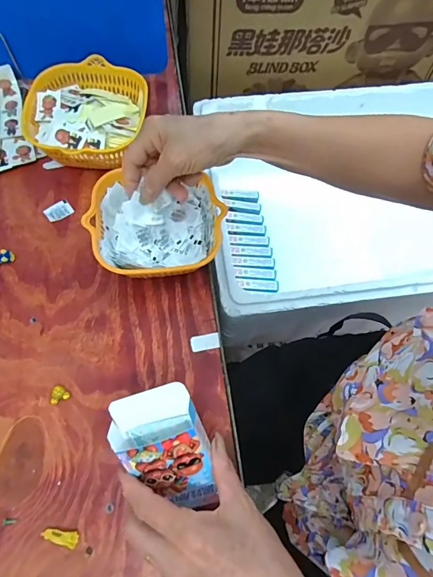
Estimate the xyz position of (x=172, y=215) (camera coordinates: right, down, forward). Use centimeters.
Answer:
(-5.2, -8.5, 42.4)

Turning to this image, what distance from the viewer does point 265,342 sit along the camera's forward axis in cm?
72.3

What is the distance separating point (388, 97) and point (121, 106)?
0.51 metres

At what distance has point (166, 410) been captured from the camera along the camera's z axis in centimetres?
29.5

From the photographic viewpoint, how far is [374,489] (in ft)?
0.89

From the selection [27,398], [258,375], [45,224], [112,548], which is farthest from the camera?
[258,375]

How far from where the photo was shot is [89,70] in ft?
1.58

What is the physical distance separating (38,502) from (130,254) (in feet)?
0.84

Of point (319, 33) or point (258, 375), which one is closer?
point (258, 375)

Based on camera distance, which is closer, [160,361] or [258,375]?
[160,361]

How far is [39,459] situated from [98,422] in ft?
0.21

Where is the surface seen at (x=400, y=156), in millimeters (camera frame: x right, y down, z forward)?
(170, -122, 336)

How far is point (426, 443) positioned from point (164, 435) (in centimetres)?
19.2

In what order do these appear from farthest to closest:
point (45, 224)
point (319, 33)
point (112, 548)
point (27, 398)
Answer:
point (319, 33), point (45, 224), point (27, 398), point (112, 548)

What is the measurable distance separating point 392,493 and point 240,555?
0.11 m

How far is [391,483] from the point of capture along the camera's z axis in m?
0.25

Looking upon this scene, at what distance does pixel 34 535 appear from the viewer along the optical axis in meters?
0.33

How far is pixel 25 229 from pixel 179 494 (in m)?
0.35

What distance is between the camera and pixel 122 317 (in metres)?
0.41

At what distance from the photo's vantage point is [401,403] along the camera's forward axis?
0.23 metres

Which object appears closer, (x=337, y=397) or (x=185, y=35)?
(x=337, y=397)

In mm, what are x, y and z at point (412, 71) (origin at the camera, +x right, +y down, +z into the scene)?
(394, -436, 726)

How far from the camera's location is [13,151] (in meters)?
0.48
